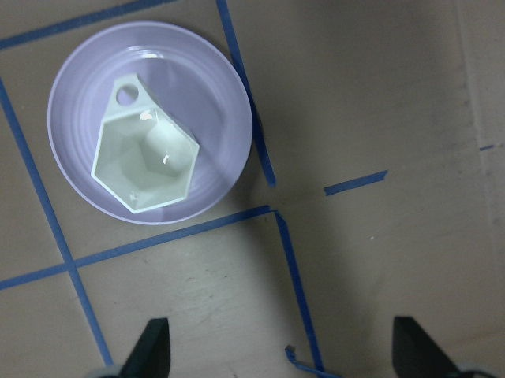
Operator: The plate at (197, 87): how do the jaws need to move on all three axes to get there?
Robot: To bring the fingertips to the plate, the gripper must move 7.2 cm left, 14.1 cm up and 23.3 cm forward.
